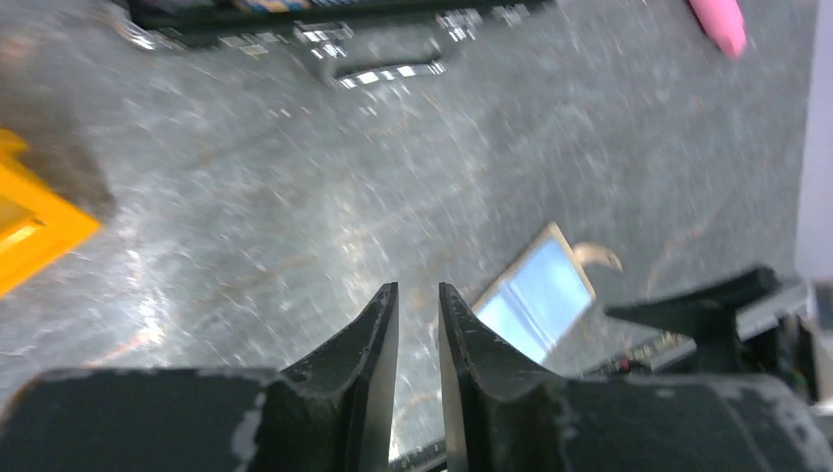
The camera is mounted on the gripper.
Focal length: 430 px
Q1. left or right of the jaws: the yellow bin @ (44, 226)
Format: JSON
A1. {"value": "left"}

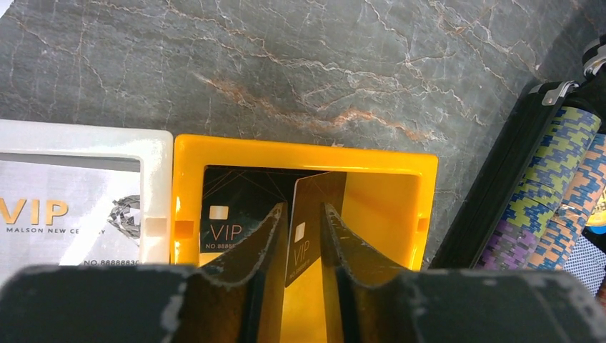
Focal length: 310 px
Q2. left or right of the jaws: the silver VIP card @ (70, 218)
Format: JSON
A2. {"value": "left"}

